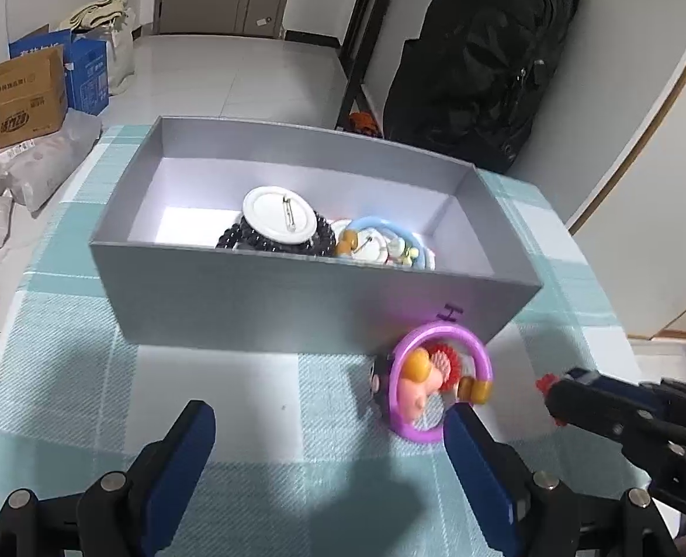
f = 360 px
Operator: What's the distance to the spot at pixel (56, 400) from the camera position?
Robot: 11.0 centimetres
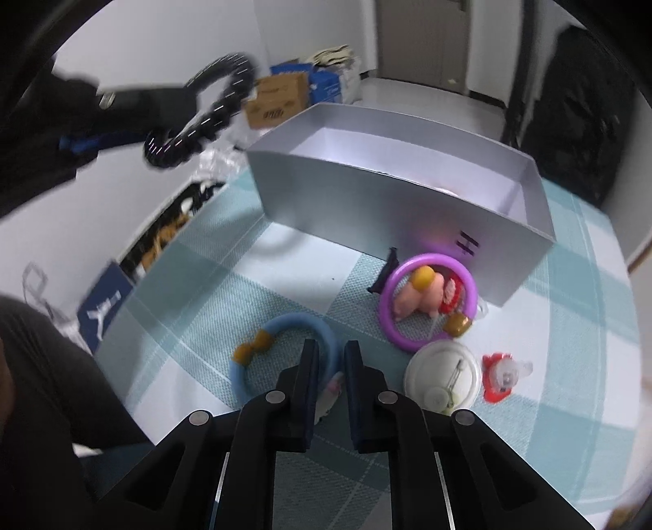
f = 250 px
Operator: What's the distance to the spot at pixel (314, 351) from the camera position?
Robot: 10.3 centimetres
